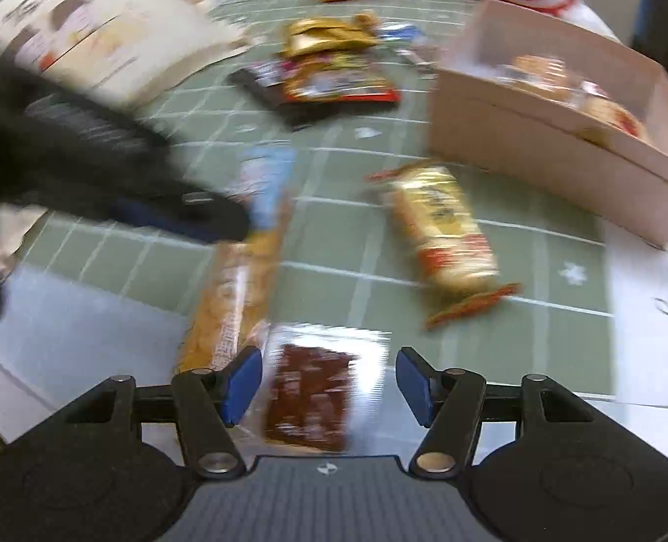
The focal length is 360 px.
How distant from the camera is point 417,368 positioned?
0.10 metres

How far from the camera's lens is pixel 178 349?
0.19m

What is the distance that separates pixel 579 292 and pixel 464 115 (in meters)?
0.13

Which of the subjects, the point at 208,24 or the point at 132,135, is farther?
the point at 208,24

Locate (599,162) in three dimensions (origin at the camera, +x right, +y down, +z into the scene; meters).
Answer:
(0.167, -0.068, 0.180)

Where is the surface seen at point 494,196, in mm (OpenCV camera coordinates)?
(105, -48, 221)

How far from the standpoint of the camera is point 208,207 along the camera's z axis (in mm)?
127

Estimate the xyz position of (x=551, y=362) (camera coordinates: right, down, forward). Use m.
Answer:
(0.112, 0.047, 0.163)

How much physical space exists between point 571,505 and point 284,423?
5.64 inches

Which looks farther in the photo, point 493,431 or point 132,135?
point 493,431

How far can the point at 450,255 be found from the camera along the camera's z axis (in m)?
0.18

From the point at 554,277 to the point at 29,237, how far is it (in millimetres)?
428

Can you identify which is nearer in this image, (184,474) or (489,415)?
(184,474)

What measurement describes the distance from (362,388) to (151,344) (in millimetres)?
123

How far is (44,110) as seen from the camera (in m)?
0.07

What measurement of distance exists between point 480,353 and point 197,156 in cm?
25.1

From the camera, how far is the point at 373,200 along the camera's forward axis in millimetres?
229

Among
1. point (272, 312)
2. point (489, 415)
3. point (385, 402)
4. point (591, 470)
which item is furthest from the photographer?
point (272, 312)

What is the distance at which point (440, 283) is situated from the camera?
0.580ft

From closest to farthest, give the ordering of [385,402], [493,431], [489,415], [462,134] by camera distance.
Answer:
[489,415], [493,431], [385,402], [462,134]

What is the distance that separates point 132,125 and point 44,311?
215mm

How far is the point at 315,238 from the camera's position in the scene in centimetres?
21.9

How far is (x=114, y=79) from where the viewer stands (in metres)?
0.30
